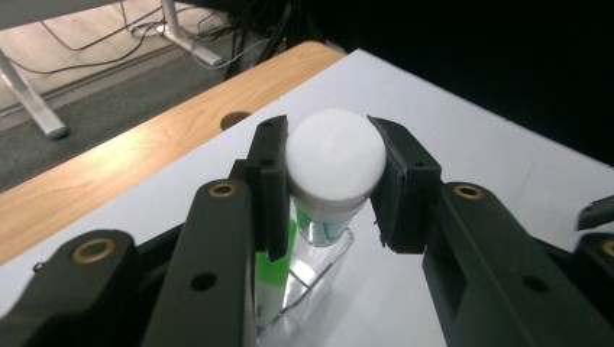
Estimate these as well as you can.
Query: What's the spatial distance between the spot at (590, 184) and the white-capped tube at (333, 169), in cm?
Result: Looks like 42.0 cm.
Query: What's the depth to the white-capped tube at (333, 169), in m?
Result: It's 0.093 m away.
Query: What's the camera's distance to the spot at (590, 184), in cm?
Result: Looks like 36.3 cm.
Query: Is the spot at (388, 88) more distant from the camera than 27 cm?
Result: yes
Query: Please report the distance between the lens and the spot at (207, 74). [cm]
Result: Roughly 151.2 cm from the viewpoint.
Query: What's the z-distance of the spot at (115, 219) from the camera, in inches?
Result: Close to 11.0 in.
